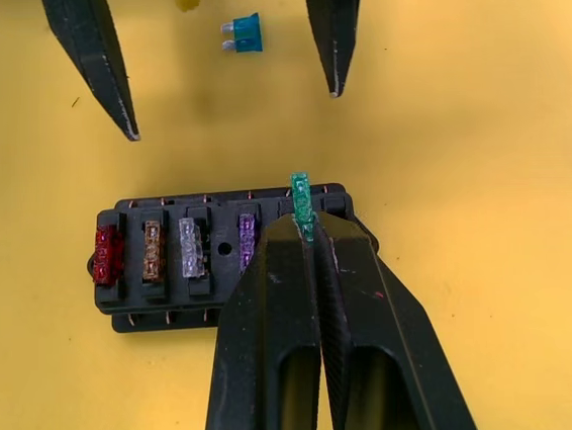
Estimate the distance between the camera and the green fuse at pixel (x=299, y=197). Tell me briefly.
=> Maybe 10.3 centimeters.
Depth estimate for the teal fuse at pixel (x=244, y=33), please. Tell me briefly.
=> Close to 17.8 centimeters.
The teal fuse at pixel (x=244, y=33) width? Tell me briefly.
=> My estimate is 1.8 centimeters.
